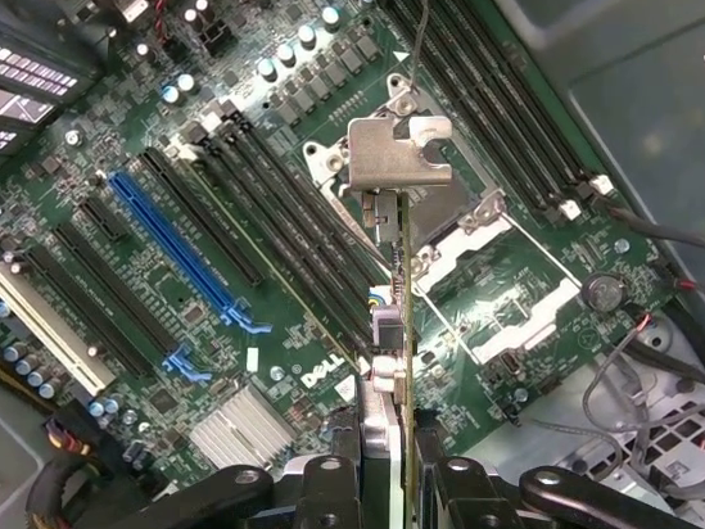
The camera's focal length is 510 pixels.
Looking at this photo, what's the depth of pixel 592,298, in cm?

27.8

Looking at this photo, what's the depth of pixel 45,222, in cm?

26.9

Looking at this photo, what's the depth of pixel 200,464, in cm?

29.1

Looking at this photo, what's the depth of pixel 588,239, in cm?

27.9

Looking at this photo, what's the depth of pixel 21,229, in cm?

26.9

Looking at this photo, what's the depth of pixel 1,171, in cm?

26.5

